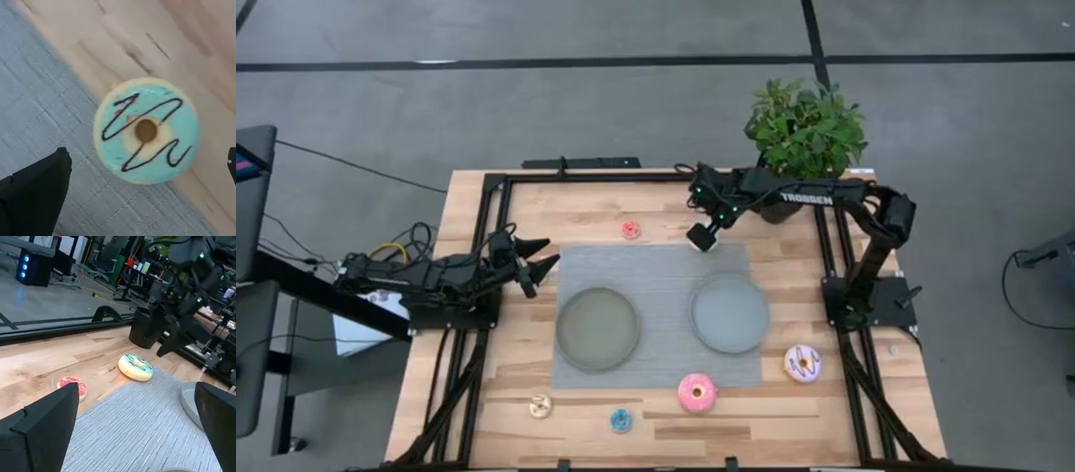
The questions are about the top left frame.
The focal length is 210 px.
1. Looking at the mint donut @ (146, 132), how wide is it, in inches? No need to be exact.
3 in
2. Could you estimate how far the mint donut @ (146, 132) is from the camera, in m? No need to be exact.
0.17 m
